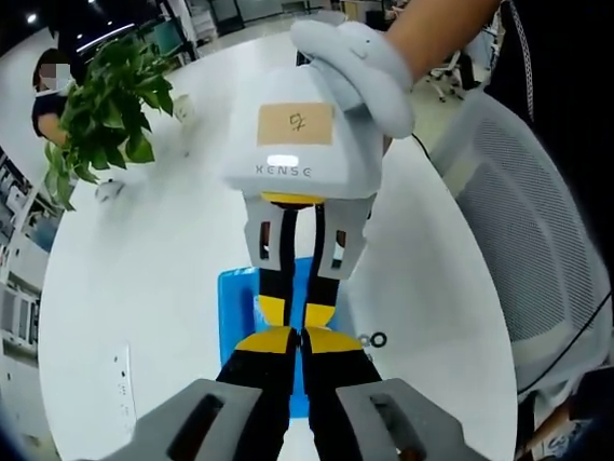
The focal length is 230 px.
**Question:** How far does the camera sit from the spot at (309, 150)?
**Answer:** That's 2.8 inches.

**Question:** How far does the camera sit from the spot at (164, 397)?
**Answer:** That's 8.5 inches.

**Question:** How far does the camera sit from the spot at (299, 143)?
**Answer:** That's 2.8 inches.

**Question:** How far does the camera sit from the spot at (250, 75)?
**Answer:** That's 26.1 inches.

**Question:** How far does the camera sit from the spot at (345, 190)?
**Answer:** That's 3.0 inches.

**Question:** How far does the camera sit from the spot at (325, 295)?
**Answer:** That's 6.2 inches.

